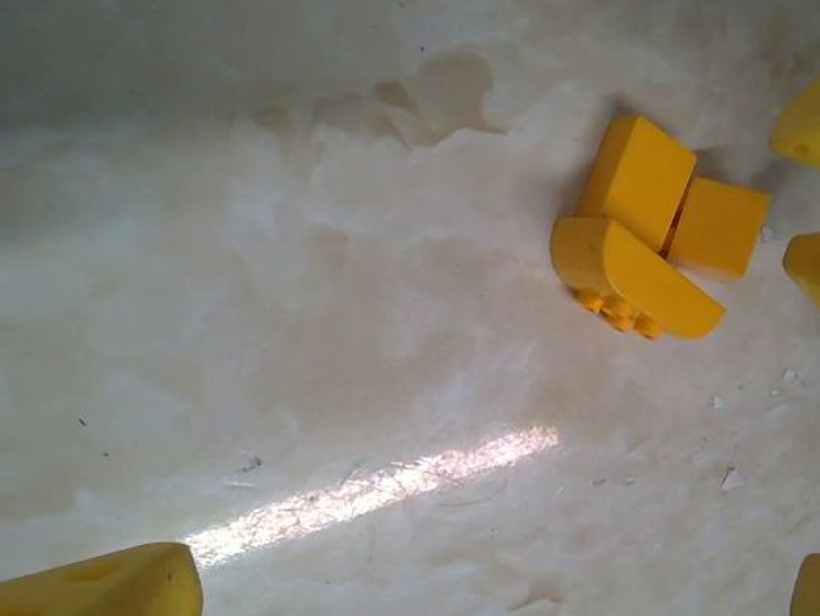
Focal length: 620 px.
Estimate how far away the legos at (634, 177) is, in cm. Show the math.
Actual span ≈ 3.5 cm
Edge pixels: (594, 162), (682, 196)
Span in the image = √((682 - 594)² + (196 - 162)²) = 94 px
Depth = focal length · actual span / span in the image = 620 · 3.5 / 94 = 23.1 cm
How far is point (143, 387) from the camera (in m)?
0.172
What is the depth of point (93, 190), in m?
0.157
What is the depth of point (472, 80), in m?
0.197
